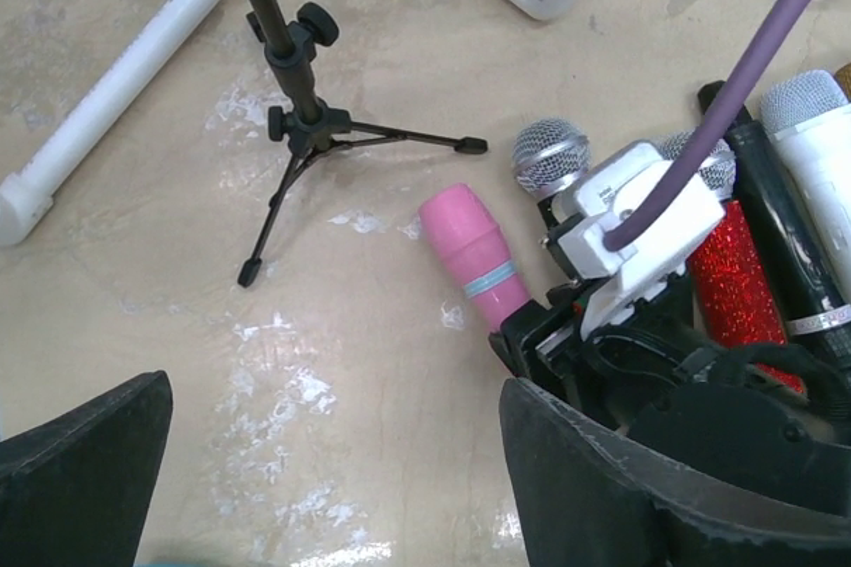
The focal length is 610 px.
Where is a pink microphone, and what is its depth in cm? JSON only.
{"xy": [462, 230], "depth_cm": 38.8}
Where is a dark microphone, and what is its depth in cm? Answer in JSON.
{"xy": [826, 329], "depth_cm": 37.4}
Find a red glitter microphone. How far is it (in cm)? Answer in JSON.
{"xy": [739, 310], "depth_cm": 38.2}
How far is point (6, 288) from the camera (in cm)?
44.6
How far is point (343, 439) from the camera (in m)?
0.423
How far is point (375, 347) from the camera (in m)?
0.426
